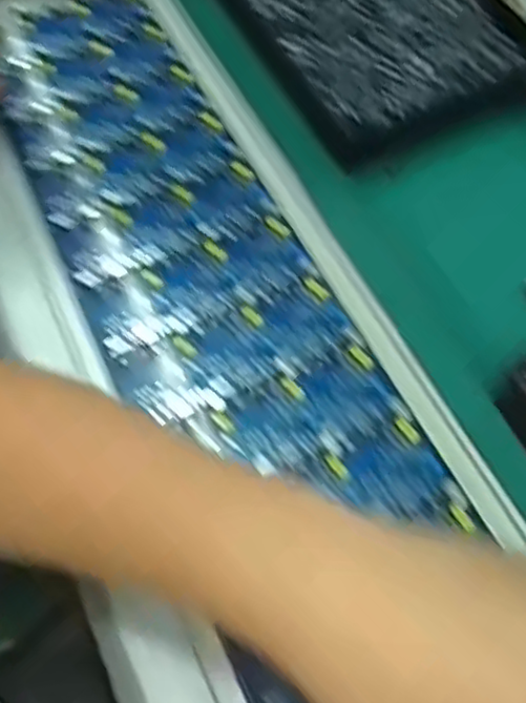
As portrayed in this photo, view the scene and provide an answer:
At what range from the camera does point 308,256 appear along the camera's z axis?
41.6 centimetres

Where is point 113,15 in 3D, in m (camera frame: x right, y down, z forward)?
(-0.110, -0.246, 0.501)

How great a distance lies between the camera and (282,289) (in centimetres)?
41.2

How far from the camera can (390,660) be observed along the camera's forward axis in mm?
229

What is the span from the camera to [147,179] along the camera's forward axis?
44.3cm

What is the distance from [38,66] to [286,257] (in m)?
0.230

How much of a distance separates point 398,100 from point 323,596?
324 millimetres

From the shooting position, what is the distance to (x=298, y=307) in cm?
40.8

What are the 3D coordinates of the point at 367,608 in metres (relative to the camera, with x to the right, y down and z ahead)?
(0.033, 0.081, 0.235)

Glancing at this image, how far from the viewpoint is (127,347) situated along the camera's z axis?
40.0 centimetres

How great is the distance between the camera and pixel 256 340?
1.318 feet

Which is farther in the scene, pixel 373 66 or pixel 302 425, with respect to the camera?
pixel 373 66

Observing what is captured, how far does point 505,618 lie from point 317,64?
0.358 m

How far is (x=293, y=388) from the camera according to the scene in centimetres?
39.2

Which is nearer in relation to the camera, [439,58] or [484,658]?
[484,658]

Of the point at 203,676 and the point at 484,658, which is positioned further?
the point at 203,676

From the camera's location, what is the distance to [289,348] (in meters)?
0.399

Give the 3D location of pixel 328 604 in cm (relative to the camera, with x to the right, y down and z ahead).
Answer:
(2.1, 8.1, 23.7)

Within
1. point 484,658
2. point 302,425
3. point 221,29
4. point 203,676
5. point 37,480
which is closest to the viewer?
point 484,658

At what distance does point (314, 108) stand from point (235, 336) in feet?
0.530

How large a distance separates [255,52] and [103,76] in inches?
4.16

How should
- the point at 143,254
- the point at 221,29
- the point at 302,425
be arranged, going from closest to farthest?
the point at 302,425 < the point at 143,254 < the point at 221,29
